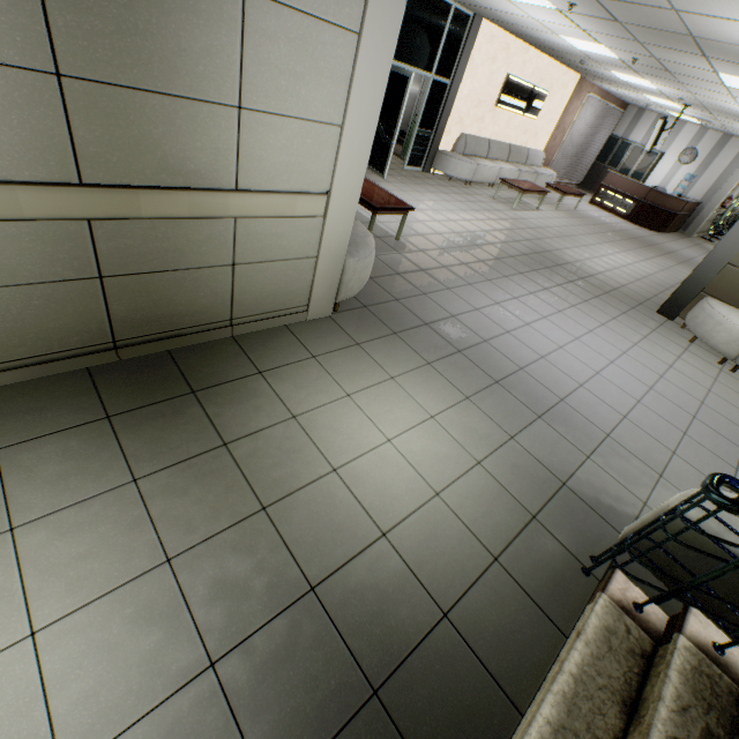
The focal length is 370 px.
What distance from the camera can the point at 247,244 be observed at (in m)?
2.67

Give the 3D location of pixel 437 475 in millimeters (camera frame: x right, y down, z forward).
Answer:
(473, 741, 2590)

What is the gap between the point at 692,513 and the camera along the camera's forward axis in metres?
2.11

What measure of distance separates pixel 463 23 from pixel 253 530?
433 inches

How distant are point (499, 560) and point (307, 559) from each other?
1159 millimetres

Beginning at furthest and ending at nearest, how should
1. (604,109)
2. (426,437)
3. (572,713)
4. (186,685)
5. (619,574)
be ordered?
(604,109) > (426,437) > (619,574) > (572,713) > (186,685)

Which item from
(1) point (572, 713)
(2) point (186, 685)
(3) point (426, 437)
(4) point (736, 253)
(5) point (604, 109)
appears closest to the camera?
(2) point (186, 685)

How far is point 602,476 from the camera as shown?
3037 mm

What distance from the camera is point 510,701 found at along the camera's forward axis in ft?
5.66

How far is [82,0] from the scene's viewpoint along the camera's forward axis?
150 centimetres

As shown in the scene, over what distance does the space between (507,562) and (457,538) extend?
32 cm

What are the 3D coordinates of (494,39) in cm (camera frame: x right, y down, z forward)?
(305, -802, 898)

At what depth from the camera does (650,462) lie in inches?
132

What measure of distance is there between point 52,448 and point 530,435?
3.32 m

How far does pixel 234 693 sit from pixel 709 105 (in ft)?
45.9

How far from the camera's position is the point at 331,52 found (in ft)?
7.25

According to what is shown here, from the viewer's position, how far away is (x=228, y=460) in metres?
2.25

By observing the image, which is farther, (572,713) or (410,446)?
(410,446)

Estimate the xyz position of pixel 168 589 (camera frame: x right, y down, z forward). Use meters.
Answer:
(-0.92, 1.01, 1.69)

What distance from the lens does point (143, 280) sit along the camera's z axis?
93.0 inches

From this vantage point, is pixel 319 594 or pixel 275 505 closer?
pixel 319 594

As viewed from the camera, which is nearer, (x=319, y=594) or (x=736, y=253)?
(x=319, y=594)

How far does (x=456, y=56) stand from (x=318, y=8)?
350 inches
